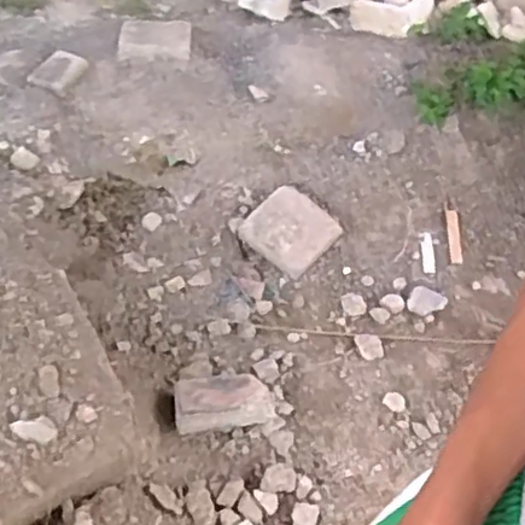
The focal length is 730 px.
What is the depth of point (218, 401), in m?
1.540
